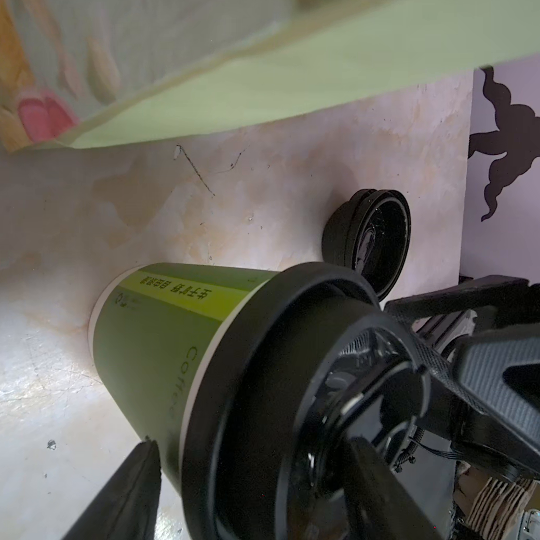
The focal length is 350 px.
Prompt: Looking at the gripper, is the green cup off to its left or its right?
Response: left

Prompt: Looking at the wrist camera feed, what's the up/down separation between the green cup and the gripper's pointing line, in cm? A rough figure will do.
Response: up 2 cm

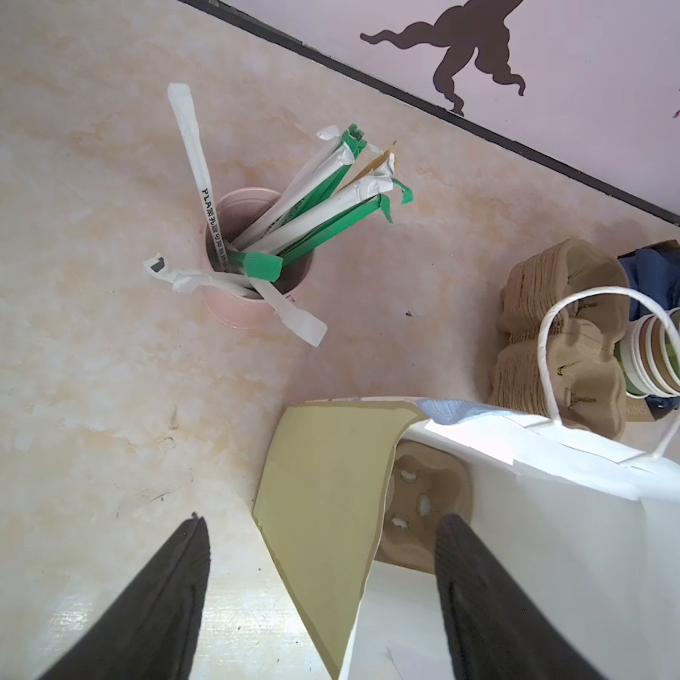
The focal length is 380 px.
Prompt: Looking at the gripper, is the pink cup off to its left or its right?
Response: left

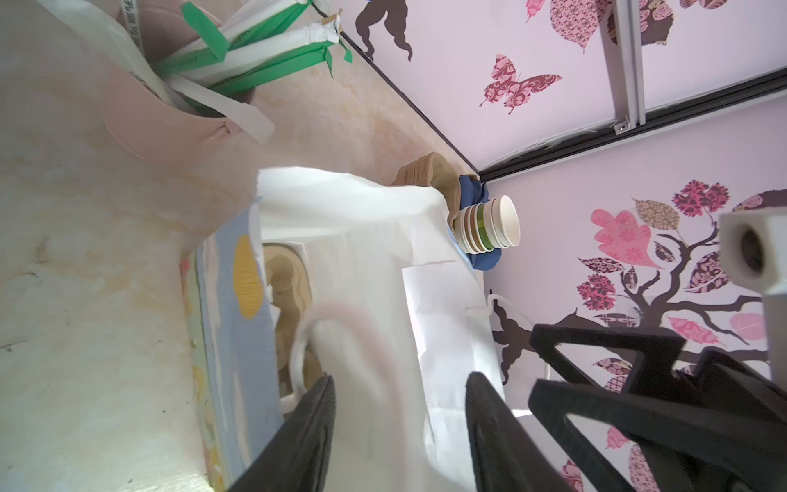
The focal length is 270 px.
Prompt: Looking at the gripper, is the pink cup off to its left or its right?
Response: left

